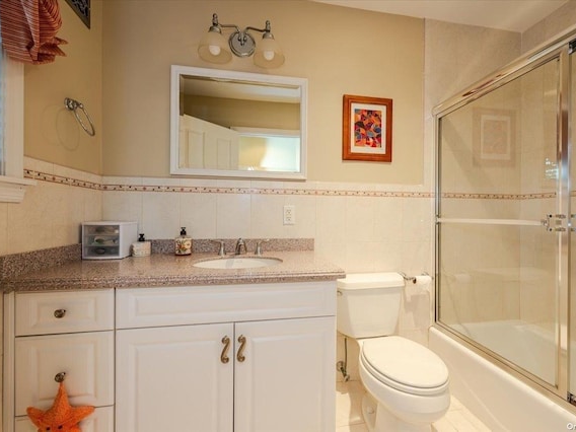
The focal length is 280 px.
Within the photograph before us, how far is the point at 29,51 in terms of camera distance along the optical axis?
978mm

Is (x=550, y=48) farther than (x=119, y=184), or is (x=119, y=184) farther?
(x=119, y=184)

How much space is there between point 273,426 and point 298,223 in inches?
39.5

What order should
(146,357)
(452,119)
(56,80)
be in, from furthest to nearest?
(452,119) → (56,80) → (146,357)

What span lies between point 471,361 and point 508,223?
0.80 meters

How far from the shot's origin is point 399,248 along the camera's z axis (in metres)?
1.80

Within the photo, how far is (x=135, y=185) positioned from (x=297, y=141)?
0.96 metres

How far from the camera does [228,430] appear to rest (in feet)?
3.56

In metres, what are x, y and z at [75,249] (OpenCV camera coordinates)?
(-1.00, 0.16, 1.36)

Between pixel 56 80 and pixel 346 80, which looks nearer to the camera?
pixel 56 80

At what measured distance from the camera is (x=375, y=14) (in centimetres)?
178

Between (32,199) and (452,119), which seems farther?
(452,119)

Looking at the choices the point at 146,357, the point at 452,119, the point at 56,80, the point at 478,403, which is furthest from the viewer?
the point at 452,119

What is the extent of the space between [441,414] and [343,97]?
1695 millimetres

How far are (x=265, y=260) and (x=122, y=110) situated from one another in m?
1.15

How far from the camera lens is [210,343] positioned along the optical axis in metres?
1.08

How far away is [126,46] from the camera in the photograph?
158 cm

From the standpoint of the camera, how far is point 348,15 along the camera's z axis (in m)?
1.75

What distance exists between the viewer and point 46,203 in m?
1.19

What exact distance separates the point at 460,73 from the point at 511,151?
2.10 feet

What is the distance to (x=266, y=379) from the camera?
1110mm

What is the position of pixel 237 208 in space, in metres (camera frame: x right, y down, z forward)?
(-0.29, -0.04, 1.66)

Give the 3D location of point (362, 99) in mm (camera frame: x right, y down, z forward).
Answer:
(478, -739, 1748)
